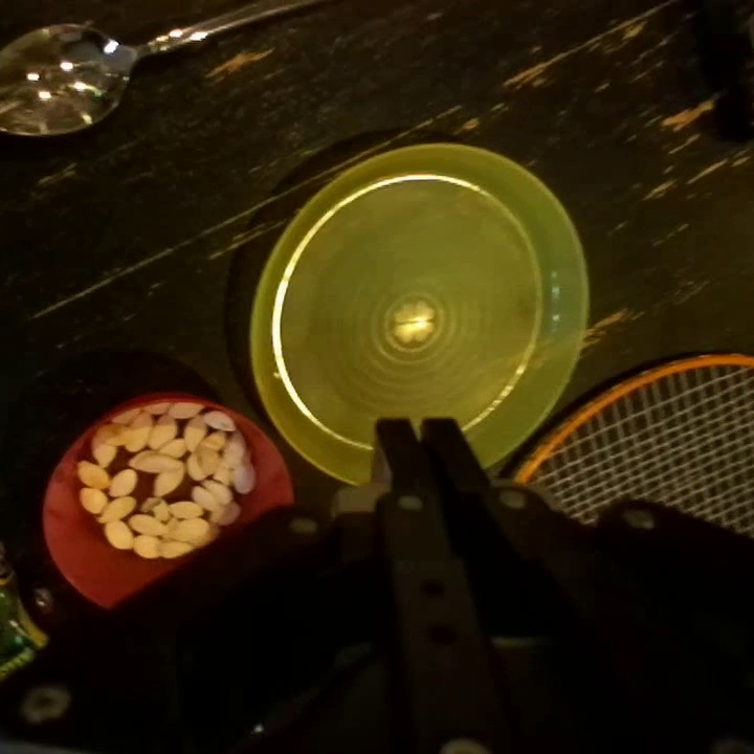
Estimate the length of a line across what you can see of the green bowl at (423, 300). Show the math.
Actual span ≈ 18.7 cm
Edges: (251, 333), (587, 287)
Span in pixels = √((587 − 251)² + (333 − 287)²) = 339 px
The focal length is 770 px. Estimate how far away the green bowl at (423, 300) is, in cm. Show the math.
Depth = focal length × actual span ÷ span in pixels = 770 × 18.7 ÷ 339 = 42.5 cm
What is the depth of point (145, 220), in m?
0.37
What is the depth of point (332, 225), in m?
0.39
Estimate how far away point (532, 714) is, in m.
0.08
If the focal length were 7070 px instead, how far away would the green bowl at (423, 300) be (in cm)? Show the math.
Depth = focal length × actual span ÷ span in pixels = 7070 × 18.7 ÷ 339 = 390.0 cm
